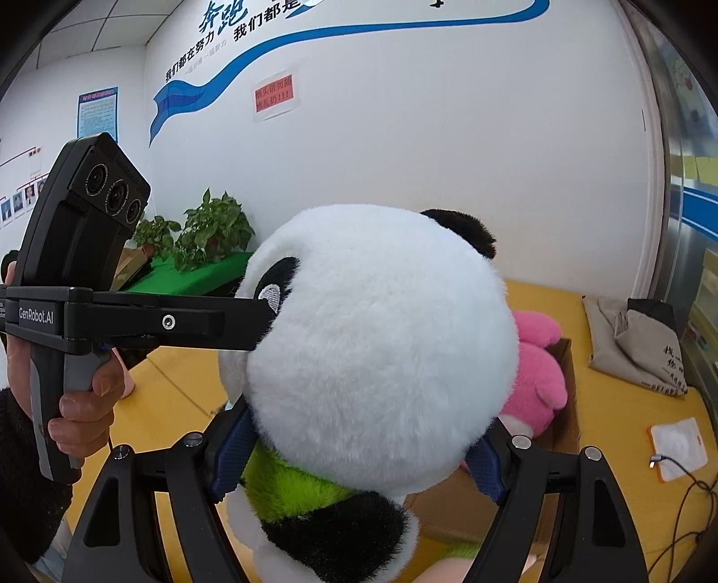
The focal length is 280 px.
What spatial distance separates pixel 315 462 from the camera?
0.08m

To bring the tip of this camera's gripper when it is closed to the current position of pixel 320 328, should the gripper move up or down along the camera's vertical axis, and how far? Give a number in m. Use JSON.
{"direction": "up", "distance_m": 0.031}

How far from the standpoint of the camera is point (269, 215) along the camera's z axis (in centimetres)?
115.6

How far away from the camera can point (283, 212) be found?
1112 millimetres

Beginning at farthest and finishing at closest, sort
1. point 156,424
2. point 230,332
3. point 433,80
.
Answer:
point 433,80 > point 156,424 > point 230,332

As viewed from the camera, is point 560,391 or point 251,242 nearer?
point 560,391

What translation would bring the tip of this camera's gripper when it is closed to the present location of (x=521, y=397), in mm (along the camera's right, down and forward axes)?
(200, 71, 147)

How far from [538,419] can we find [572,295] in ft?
2.07

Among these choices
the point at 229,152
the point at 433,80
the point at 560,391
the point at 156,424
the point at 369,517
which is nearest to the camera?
the point at 369,517

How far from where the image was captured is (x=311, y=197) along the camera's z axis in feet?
3.31

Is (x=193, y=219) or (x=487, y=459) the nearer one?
(x=487, y=459)

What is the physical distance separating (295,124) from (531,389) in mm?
1119

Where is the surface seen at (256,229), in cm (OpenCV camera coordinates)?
(-47.3, -38.1, 123.3)

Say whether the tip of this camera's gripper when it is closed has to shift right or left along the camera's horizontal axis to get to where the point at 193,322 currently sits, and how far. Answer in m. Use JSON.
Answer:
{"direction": "left", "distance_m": 0.059}

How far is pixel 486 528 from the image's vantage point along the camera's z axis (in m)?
0.22

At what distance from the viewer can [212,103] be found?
3.339 feet

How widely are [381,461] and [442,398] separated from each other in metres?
0.03

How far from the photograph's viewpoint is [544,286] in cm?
73.0

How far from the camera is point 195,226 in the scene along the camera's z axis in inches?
45.35

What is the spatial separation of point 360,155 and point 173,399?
90.1cm

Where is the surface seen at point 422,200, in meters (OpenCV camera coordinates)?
(0.219, -0.349, 0.817)

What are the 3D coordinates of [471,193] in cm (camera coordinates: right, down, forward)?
(35.6, -35.0, 73.0)

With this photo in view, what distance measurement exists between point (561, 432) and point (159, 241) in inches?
93.39

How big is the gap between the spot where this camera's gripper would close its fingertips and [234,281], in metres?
1.29

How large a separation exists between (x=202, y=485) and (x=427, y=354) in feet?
0.24

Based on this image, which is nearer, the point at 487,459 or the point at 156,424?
the point at 487,459

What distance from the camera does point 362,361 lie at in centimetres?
7.5
